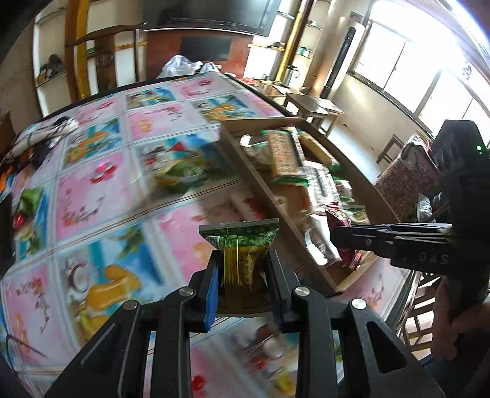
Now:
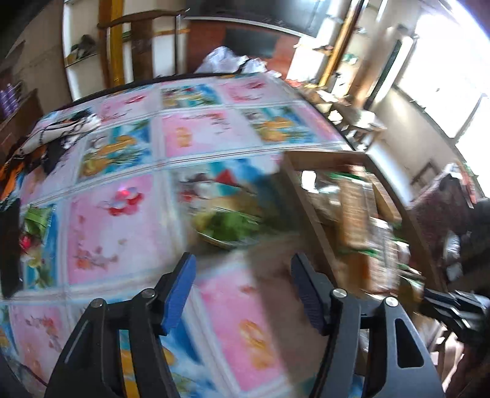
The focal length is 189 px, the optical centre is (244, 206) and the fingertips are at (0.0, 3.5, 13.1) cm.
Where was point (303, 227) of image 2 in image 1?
[242, 172]
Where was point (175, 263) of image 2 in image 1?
[141, 205]
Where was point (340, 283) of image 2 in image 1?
[280, 210]
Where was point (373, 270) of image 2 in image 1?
[312, 198]
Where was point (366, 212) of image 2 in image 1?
[292, 151]
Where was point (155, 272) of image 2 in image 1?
[126, 214]
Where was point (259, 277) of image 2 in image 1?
[208, 209]
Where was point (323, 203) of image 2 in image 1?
[256, 152]
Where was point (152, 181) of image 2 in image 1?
[123, 156]
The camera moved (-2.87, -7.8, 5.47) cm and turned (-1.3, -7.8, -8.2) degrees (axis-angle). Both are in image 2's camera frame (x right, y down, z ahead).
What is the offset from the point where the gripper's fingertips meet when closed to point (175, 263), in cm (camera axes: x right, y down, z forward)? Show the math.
In image 1: (141, 205)
Lens distortion: too large to triangulate
Estimated depth ≈ 17.2 cm
Right of the camera ≈ -6.7 cm
Down from the camera ≈ 5.6 cm
From the fingertips = (right, down, depth) - fingertips = (-6.7, 5.6, 17.2) - (0.0, 3.5, 13.1) = (-6.7, 2.1, 4.1) cm
Between the fingers? no
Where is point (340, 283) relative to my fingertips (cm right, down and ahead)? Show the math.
In image 1: (280, 210)
Lens distortion: too large to triangulate
Estimated depth ≈ 15.3 cm
Right of the camera ≈ 9.3 cm
Down from the camera ≈ 7.5 cm
From the fingertips = (right, down, depth) - fingertips = (9.3, 7.5, 15.3) - (0.0, 3.5, 13.1) = (9.3, 4.0, 2.2) cm
Between the fingers? no
